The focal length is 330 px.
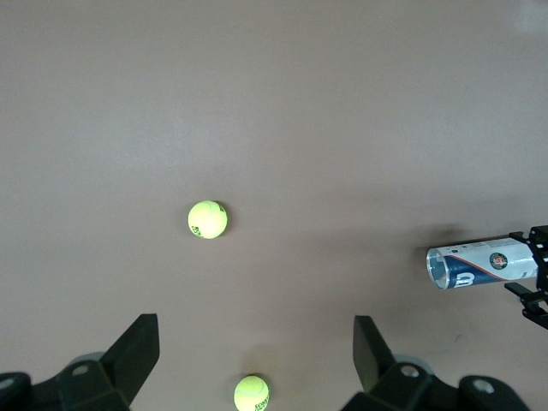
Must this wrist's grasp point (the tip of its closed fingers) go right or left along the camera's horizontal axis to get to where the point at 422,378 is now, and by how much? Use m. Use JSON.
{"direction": "right", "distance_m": 0.055}

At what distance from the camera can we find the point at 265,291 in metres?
0.650

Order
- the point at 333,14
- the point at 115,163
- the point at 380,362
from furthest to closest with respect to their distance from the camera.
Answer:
the point at 115,163
the point at 333,14
the point at 380,362

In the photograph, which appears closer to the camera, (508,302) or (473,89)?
(473,89)

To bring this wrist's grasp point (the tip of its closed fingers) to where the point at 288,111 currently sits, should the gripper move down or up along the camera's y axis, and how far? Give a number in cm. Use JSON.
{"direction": "up", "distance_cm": 23.9}

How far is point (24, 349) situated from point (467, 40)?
103.5 cm

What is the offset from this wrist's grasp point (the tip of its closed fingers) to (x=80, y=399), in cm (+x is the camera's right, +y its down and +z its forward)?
(-4.2, -1.1, -7.6)

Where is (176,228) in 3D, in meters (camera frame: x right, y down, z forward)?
(-0.191, 0.036, 0.633)

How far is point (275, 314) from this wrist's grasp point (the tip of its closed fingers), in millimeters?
513

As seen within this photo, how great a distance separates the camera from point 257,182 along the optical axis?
620 mm

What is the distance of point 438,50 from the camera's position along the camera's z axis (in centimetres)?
58.6

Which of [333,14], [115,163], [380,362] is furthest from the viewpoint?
[115,163]

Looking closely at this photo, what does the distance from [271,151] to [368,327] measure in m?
0.505

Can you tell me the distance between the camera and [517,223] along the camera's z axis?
630 mm

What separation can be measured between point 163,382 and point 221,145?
0.497 meters

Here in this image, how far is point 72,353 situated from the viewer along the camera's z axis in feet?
2.198

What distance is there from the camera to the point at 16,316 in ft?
2.162

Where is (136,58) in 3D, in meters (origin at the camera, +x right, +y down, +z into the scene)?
(-0.251, -0.270, 0.591)

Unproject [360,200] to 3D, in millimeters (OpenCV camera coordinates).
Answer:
(157, -16, 624)

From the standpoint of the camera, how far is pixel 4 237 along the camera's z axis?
63.7cm

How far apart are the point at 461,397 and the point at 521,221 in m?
0.675

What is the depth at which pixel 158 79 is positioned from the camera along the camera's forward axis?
0.596 metres

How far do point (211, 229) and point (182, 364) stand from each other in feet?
0.995

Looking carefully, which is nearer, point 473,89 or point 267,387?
point 473,89

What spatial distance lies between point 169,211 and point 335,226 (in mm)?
315

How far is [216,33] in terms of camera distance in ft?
1.918

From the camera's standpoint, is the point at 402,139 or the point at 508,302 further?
the point at 508,302
